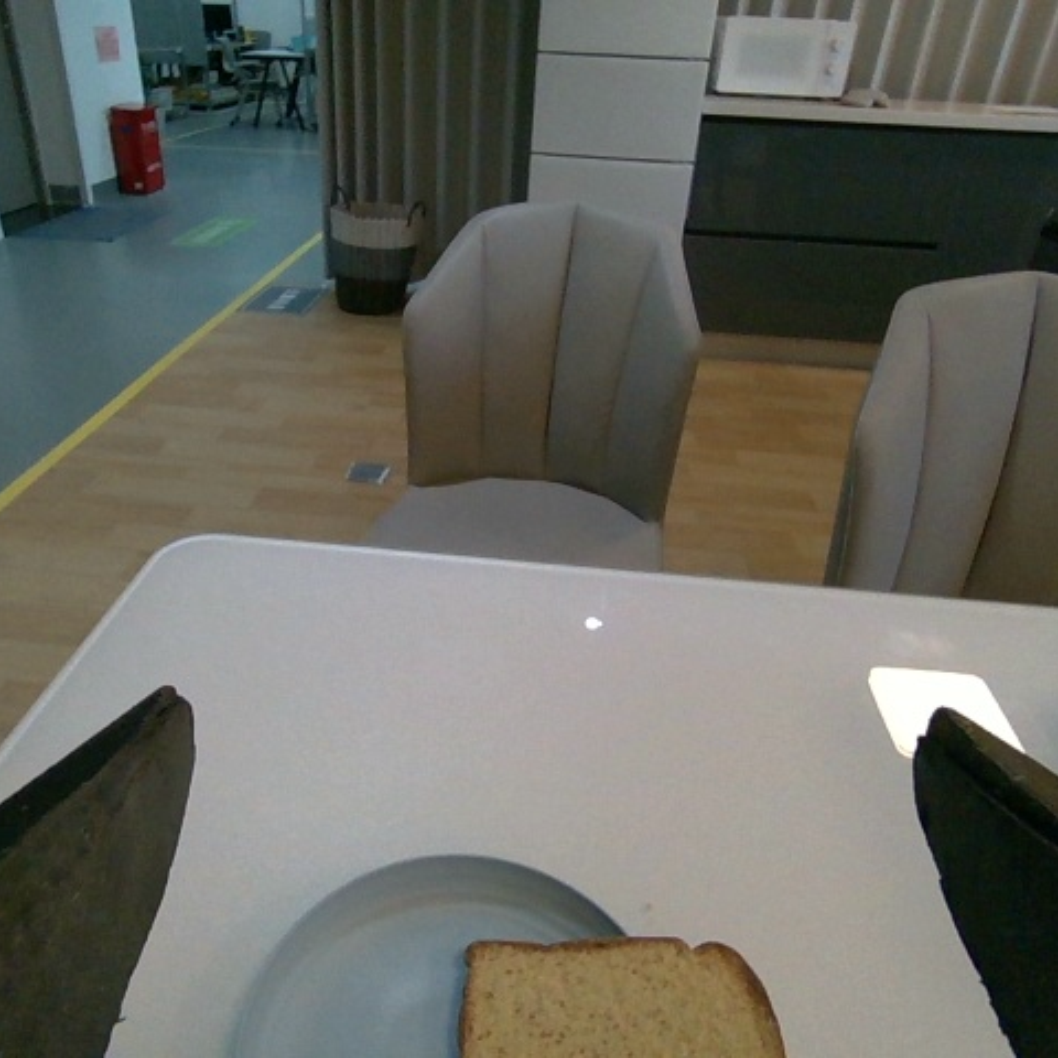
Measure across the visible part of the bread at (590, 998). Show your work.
Real size ≈ 13.7 cm
Endpoints: (463, 998), (765, 998)
Size in pixels = 765 - 463 = 302 px
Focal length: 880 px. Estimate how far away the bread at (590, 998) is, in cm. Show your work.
Depth = focal length · real size / size in pixels = 880 · 13.7 / 302 = 39.9 cm
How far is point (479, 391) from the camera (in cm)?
121.8
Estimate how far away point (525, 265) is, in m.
1.148
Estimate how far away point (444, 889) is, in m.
0.470
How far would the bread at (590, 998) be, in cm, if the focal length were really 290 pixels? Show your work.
Depth = focal length · real size / size in pixels = 290 · 13.7 / 302 = 13.2 cm
